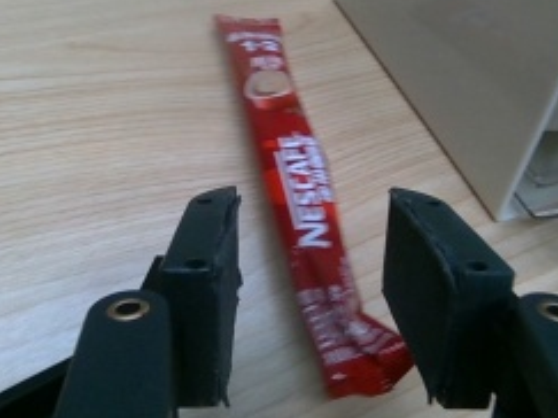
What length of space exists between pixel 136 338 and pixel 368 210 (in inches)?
4.23

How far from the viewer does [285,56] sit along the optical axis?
194 millimetres

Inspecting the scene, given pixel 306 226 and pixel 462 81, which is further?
pixel 462 81

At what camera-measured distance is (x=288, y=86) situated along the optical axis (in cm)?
16.2

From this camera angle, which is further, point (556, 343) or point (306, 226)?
point (306, 226)

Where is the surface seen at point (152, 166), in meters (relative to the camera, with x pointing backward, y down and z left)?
(-0.154, -0.013, 0.039)

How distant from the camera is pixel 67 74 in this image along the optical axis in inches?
6.67

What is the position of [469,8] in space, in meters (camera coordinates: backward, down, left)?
(-0.151, -0.061, -0.058)

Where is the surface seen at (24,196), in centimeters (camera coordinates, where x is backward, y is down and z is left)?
(-14.1, -0.4, 7.3)

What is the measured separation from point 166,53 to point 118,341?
143mm

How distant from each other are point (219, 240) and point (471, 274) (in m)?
0.039

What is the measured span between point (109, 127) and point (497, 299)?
12.9 cm

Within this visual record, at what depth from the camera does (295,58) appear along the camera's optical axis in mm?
194

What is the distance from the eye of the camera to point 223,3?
207 mm

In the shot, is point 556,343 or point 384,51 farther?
point 384,51

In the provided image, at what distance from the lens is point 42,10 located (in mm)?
186

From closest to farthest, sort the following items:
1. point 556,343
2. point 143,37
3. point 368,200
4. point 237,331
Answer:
1. point 556,343
2. point 237,331
3. point 368,200
4. point 143,37

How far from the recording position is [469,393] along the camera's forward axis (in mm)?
78

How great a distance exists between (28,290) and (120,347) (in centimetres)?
7.9

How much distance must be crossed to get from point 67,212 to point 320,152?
0.075m

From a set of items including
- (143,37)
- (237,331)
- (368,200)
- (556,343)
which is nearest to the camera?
(556,343)

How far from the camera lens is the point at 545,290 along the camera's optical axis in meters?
0.153

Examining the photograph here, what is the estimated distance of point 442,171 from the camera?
174 mm
